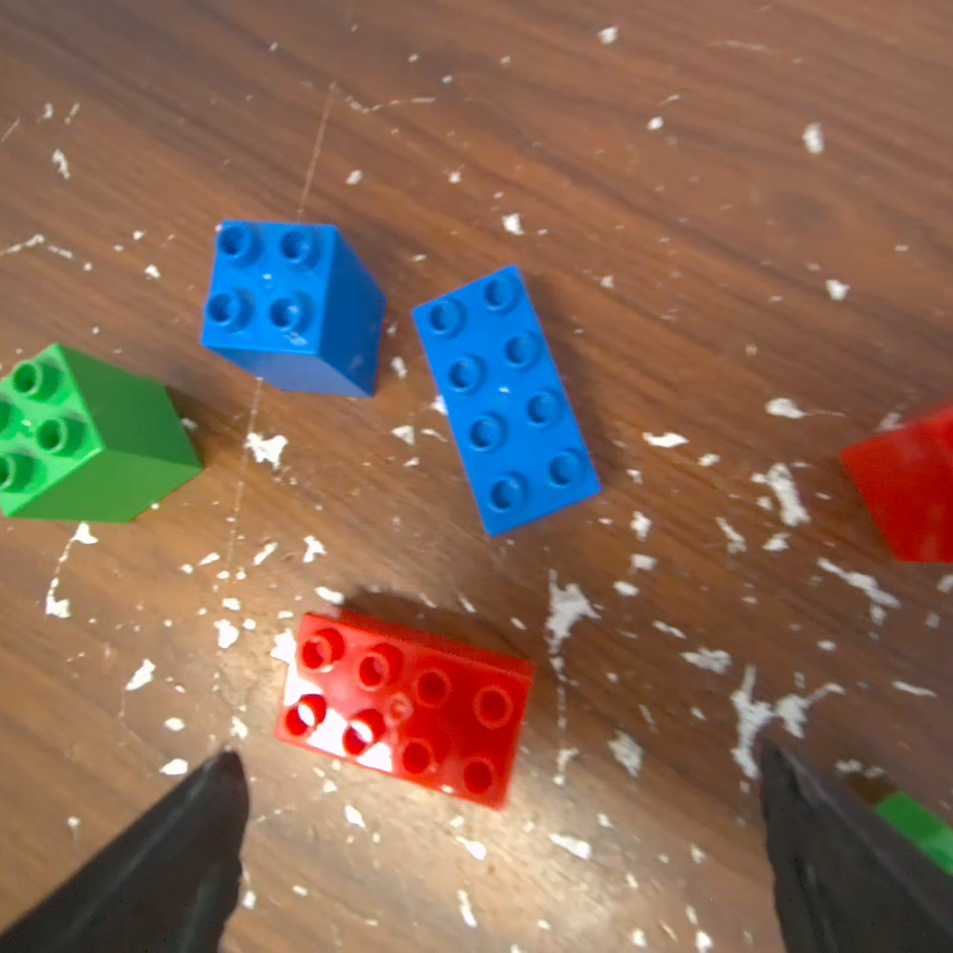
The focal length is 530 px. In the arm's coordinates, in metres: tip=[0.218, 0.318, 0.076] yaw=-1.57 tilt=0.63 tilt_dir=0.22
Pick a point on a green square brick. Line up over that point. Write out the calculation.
Green square brick: pixel (74, 434)
Where the gripper would land: (512, 722)
Offset right in the image ≈ -0.110 m
Offset up in the image ≈ 0.065 m
Image right, in the arm's axes = (cos(yaw), sin(yaw)) = (cos(-1.57), sin(-1.57)) = (0.001, -1.000)
Image up, in the arm's axes = (-sin(yaw), cos(yaw)) = (1.000, 0.001)
Move = offset right × image right + offset up × image up = -0.110 × (0.001, -1.000) + 0.065 × (1.000, 0.001) = (0.065, 0.110) m
Target = tip + move = (0.218, 0.318) + (0.065, 0.110) = (0.283, 0.428) m
Length of the move = √(0.065² + 0.110²) = 0.128 m
Lined up before the move (within 0.02 m)? 0.128 ≥ 0.02, so no
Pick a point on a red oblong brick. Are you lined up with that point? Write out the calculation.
Red oblong brick: pixel (403, 708)
Where the gripper would land: (512, 722)
Offset right in the image ≈ -0.028 m
Offset up in the image ≈ 0.001 m
Image right, in the arm's axes = (cos(yaw), sin(yaw)) = (cos(-1.57), sin(-1.57)) = (0.001, -1.000)
Image up, in the arm's axes = (-sin(yaw), cos(yaw)) = (1.000, 0.001)
Move = offset right × image right + offset up × image up = -0.028 × (0.001, -1.000) + 0.001 × (1.000, 0.001) = (0.001, 0.028) m
Target = tip + move = (0.218, 0.318) + (0.001, 0.028) = (0.219, 0.346) m
Length of the move = √(0.001² + 0.028²) = 0.028 m
Lined up (within 0.02 m)? 0.028 ≥ 0.02, so no
